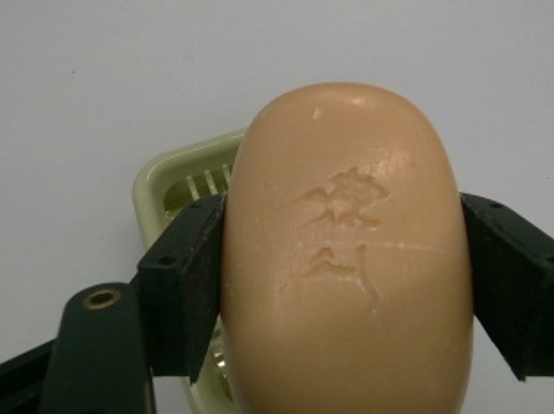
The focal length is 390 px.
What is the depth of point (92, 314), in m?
0.06
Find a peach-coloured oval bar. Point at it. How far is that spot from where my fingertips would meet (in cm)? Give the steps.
Where the fingertips would meet: at (332, 225), depth ≈ 11.4 cm
Peach-coloured oval bar: at (348, 309), depth ≈ 7.2 cm
Forward = object depth − fingertip depth = 7.2 − 11.4 = -4.2 cm
Right of the fingertips ≈ -0.1 cm
Down from the fingertips ≈ 1.3 cm
Straight-line distance = √(forward² + right² + down²) = √((-4.2)² + (-0.1)² + 1.3²) = 4.4 cm
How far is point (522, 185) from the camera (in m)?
0.21
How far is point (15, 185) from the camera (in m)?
0.20
